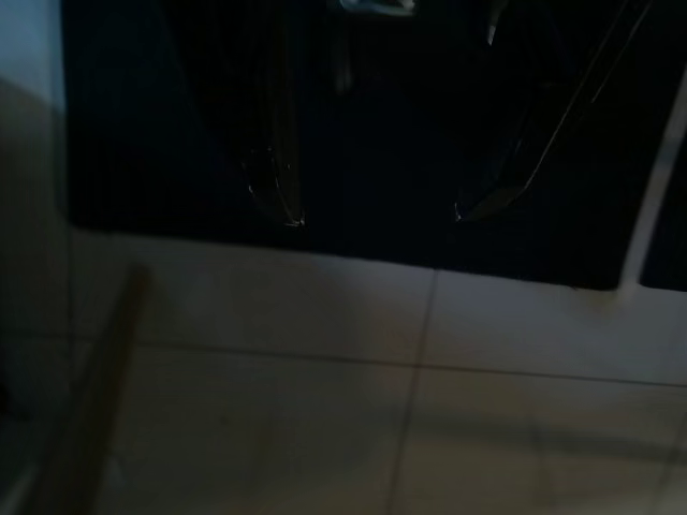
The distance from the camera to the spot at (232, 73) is 6.4 cm.
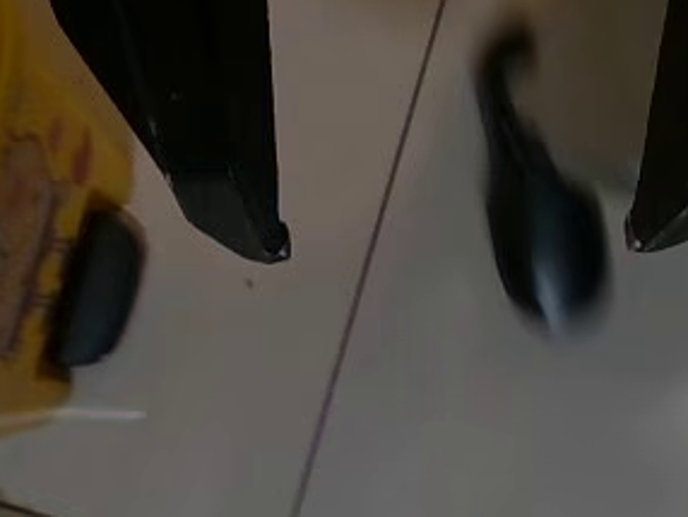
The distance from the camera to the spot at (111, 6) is 7.2 cm.
